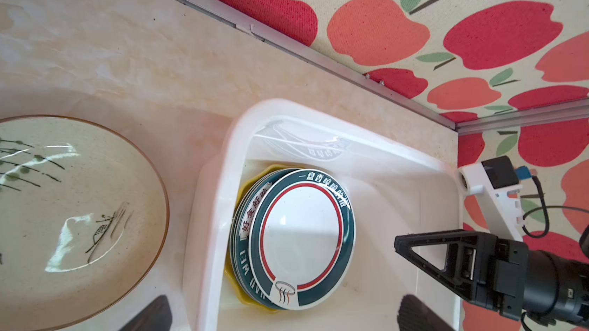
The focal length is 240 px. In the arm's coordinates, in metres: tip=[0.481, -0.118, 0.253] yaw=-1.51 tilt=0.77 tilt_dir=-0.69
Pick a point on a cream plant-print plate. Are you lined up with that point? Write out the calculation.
Cream plant-print plate: at (63, 206)
Where the gripper would land if lowered straight down: (182, 226)
Error right in the picture ≈ -0.111 m
Error up in the picture ≈ 0.028 m
Picture right, in the arm's axes = (cos(yaw), sin(yaw)) = (cos(-1.51), sin(-1.51)) = (0.061, -0.998)
Picture up, in the arm's axes = (-sin(yaw), cos(yaw)) = (0.998, 0.061)
Move = error right × picture right + error up × picture up = -0.111 × (0.061, -0.998) + 0.028 × (0.998, 0.061) = (0.021, 0.112) m
Goal = tip + move = (0.481, -0.118) + (0.021, 0.112) = (0.502, -0.006) m
Distance to move = √(0.021² + 0.112²) = 0.114 m
Lined up (within 0.02 m)? 0.114 ≥ 0.02, so no
